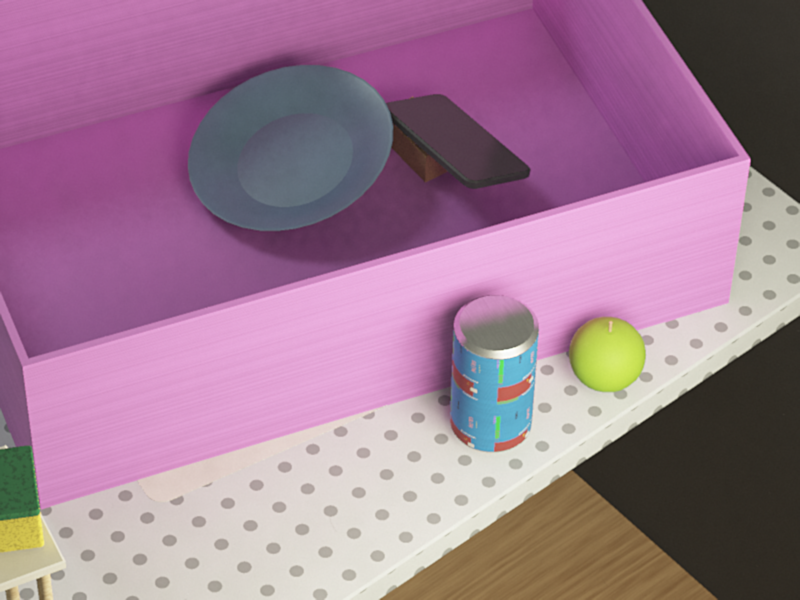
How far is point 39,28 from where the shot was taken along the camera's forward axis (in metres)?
2.398

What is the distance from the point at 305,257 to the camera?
2397 millimetres

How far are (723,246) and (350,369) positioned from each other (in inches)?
12.90

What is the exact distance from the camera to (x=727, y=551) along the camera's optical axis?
320.5cm

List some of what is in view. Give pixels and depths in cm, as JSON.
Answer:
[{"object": "plate", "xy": [290, 147], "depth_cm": 246.1}]

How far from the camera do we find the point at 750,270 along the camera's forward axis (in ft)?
7.869

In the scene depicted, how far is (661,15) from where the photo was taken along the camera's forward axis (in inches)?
110.14

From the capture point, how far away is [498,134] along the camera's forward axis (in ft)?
8.205

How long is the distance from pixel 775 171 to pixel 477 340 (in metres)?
0.689

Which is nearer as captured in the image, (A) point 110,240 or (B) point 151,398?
(B) point 151,398

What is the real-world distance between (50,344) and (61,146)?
0.231 meters

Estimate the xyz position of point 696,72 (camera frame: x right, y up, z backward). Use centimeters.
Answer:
(29.3, 22.5, -279.8)

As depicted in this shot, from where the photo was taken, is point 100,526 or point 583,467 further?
point 583,467

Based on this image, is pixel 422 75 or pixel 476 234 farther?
pixel 422 75

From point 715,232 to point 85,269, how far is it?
0.529m

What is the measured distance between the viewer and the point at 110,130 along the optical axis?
2.497 m

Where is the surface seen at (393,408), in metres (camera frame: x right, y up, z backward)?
(-0.005, -0.088, -2.290)

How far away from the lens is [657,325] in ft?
7.726
